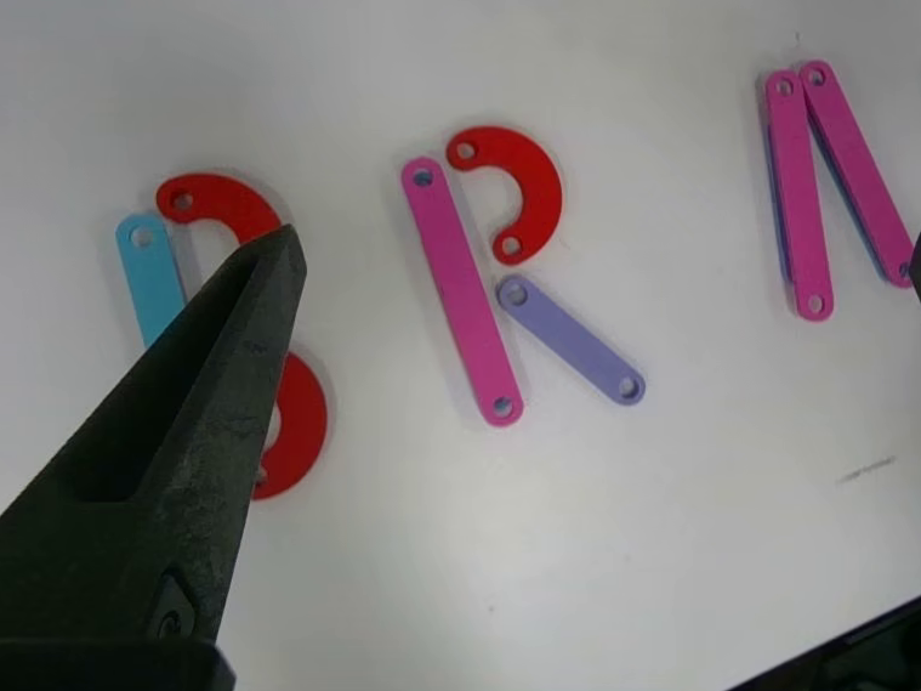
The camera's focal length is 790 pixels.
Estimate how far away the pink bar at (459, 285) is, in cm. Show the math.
Actual span ≈ 13.3 cm
Edges: (416, 159), (507, 424)
Span in the image = √((507 - 416)² + (424 - 159)²) = 280 px
Distance from the camera = focal length · actual span / span in the image = 790 · 13.3 / 280 = 37.5 cm
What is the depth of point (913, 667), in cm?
41.2
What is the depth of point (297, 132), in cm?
36.6
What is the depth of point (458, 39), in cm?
38.4
